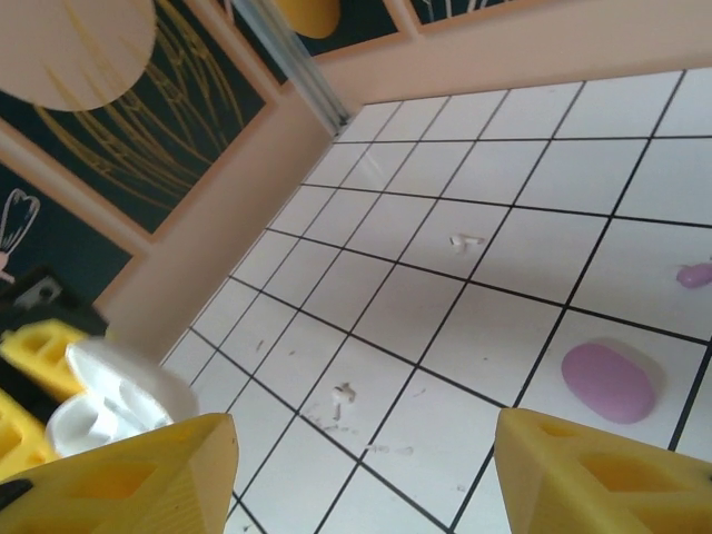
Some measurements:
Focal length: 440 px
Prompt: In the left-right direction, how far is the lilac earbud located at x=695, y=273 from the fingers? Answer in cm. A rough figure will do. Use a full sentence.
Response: Laterally, the lilac earbud located at x=695, y=273 lies away from the gripper tips by 25 cm to the right.

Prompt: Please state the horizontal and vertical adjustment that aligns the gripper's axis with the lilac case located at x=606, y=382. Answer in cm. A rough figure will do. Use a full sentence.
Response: Aligning the claw with the lilac case located at x=606, y=382 in the gripper frame takes 17 cm to the right and 12 cm down.

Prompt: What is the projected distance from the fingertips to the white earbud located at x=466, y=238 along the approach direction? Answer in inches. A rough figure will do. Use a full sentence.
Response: Ignoring sideways offset, the white earbud located at x=466, y=238 is ahead of the fingertips along the gripper's pointing direction by 15 in.

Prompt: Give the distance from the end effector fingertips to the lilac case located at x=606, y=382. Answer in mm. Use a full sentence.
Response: The lilac case located at x=606, y=382 sits 264 mm from the gripper's fingertips.

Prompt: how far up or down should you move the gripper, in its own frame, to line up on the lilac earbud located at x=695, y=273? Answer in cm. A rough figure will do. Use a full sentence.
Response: The gripper's vertical error to the lilac earbud located at x=695, y=273, expressed in its own frame, is 7 cm down.

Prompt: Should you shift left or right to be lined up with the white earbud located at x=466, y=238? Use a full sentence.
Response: Relative to the gripper, the white earbud located at x=466, y=238 is on the right.

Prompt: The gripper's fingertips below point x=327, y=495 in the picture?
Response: No.

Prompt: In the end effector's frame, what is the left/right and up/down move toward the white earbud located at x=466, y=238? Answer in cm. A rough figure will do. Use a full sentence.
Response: To center the white earbud located at x=466, y=238 on the tool axis, the gripper moves 12 cm to the right and 11 cm down.

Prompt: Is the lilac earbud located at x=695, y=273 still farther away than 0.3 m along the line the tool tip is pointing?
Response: no

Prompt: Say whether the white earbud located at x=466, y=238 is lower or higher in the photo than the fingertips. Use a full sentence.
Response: The white earbud located at x=466, y=238 is higher in the photo.

